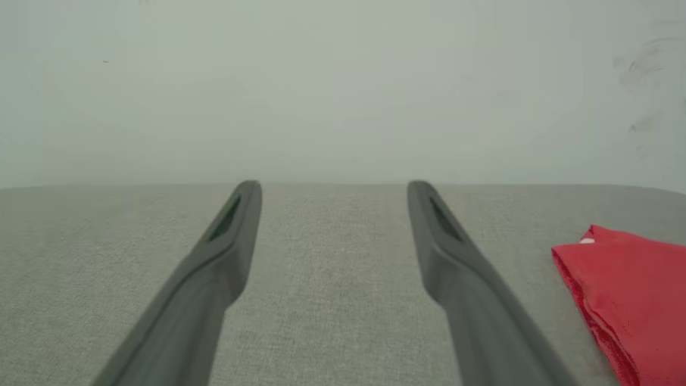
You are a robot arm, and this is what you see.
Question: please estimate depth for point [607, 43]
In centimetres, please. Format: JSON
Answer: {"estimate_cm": 50.2}

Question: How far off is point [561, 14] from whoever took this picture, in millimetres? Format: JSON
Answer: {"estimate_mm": 494}

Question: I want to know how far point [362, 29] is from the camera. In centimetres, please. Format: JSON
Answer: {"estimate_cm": 54.0}

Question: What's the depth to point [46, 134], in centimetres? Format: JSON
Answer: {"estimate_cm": 71.9}

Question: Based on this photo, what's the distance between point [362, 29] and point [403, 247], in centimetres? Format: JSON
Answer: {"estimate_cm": 35.5}

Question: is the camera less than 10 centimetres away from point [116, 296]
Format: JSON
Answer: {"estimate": false}

